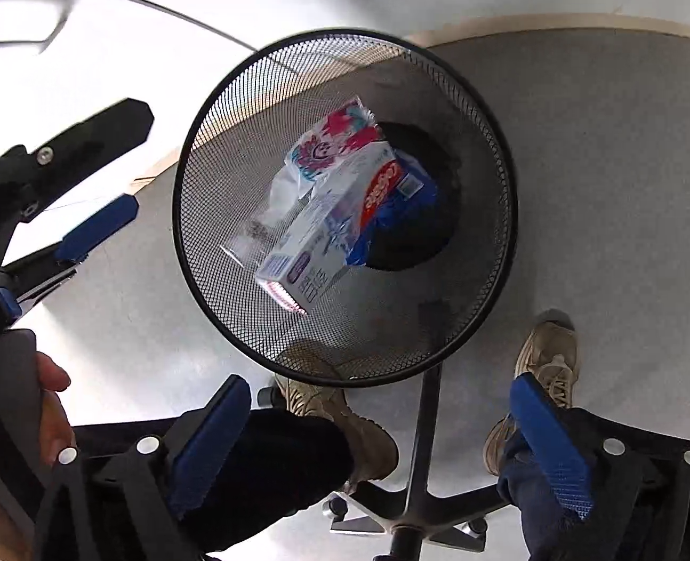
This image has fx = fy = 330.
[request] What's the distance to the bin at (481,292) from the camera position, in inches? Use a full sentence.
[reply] The bin at (481,292) has a depth from the camera of 7.7 in.
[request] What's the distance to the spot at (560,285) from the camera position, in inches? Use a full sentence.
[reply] The spot at (560,285) has a depth from the camera of 15.9 in.
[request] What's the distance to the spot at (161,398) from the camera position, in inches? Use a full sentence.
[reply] The spot at (161,398) has a depth from the camera of 31.3 in.
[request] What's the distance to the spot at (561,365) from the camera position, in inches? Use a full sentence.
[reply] The spot at (561,365) has a depth from the camera of 14.8 in.
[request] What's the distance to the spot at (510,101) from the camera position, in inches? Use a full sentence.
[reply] The spot at (510,101) has a depth from the camera of 13.7 in.
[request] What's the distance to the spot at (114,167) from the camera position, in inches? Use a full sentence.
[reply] The spot at (114,167) has a depth from the camera of 15.3 in.
